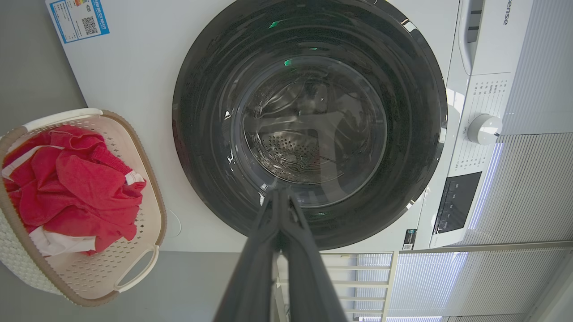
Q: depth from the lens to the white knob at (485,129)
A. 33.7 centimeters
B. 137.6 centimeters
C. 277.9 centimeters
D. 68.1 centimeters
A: A. 33.7 centimeters
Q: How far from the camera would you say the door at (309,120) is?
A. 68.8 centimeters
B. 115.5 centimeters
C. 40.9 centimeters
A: C. 40.9 centimeters
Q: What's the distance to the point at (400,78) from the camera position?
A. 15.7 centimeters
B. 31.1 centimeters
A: B. 31.1 centimeters
